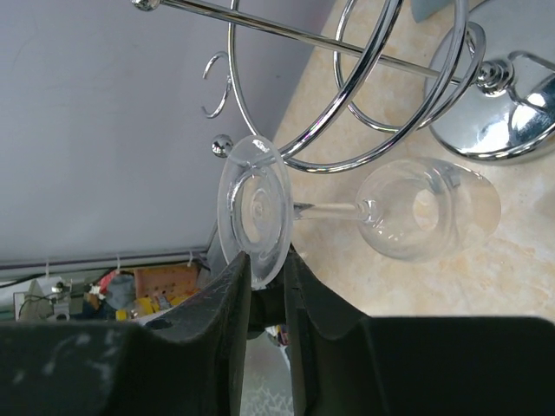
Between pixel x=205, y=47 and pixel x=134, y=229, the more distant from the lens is pixel x=134, y=229.
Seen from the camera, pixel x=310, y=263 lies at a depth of 543 mm.
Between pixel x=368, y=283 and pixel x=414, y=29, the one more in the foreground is pixel x=414, y=29.
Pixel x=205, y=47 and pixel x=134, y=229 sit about 424 mm from each other.
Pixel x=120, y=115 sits 543 mm from the camera.
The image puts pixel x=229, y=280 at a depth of 105 mm.
